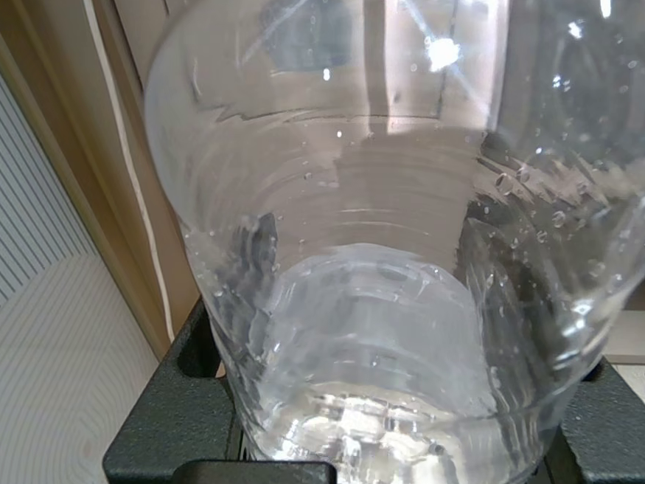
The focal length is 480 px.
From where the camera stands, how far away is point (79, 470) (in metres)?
0.611

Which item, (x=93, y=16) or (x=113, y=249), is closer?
(x=93, y=16)

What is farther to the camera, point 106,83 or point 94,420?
point 94,420

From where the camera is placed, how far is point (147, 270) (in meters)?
0.708

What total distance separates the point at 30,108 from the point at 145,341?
1.365ft

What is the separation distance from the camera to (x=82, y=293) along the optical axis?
60.5 cm

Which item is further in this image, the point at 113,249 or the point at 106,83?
the point at 113,249

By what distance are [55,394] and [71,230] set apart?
194 millimetres

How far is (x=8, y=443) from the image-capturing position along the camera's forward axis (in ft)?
1.600

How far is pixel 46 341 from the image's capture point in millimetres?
539

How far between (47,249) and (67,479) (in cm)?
28.8

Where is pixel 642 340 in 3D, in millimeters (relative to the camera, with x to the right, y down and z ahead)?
(633, 195, 926)

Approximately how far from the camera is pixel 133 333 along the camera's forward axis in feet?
2.421

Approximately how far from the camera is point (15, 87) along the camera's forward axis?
472 millimetres

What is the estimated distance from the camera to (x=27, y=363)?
0.512 meters

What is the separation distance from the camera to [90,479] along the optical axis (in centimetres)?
63.3

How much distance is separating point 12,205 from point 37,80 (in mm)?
128

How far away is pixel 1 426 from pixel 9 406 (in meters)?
0.020

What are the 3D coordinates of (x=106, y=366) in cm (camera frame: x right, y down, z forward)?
(-30.0, 17.3, 66.4)

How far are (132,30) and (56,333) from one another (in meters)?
0.349

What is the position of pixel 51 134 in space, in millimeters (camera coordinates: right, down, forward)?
(-289, -114, 517)
